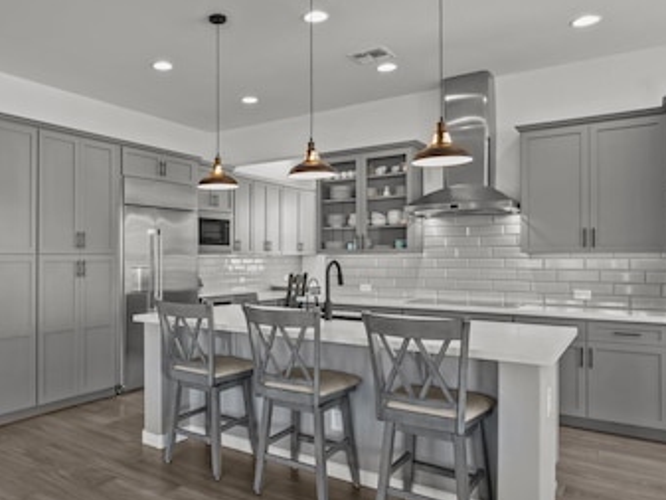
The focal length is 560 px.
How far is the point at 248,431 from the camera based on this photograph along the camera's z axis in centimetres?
375

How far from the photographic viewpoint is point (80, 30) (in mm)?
3795

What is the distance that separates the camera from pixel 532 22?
4.32 meters

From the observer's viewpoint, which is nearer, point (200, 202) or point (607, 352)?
point (607, 352)

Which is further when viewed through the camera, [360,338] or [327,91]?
[327,91]

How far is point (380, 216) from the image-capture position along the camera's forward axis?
5911 mm

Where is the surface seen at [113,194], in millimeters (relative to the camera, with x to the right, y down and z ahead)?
(-2061, -520, 4975)

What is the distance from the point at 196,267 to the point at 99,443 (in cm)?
245

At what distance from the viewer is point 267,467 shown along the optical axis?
355 centimetres

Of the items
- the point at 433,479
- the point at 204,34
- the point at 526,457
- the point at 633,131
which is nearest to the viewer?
the point at 526,457

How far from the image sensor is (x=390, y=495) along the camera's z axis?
8.98 feet

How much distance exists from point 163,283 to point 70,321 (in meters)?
1.09

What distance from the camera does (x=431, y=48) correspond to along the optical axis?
4699mm

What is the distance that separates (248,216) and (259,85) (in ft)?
5.71

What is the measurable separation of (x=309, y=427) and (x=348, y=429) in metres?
0.36

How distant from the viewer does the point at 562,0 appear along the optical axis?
157 inches

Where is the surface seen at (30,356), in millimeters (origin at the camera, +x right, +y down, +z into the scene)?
(-2469, 876, 4201)

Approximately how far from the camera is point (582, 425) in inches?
188

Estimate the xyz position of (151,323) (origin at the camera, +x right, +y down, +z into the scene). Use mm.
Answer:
(-1266, 508, 3722)

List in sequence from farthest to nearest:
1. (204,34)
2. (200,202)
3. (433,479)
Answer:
(200,202) → (204,34) → (433,479)

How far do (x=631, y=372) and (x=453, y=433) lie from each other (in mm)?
2549

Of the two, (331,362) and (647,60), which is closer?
(331,362)

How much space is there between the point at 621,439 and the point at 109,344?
13.7 ft
